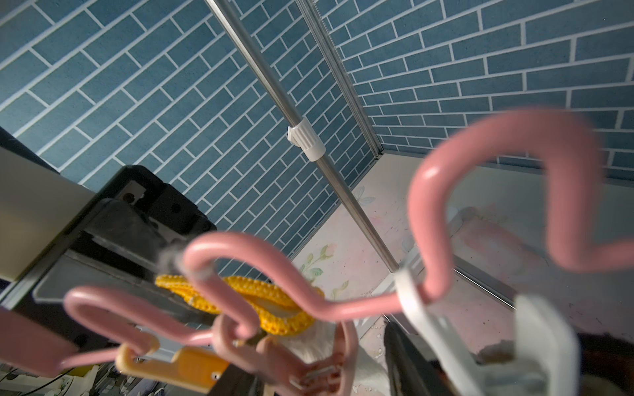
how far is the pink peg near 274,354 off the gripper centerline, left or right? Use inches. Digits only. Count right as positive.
-0.7
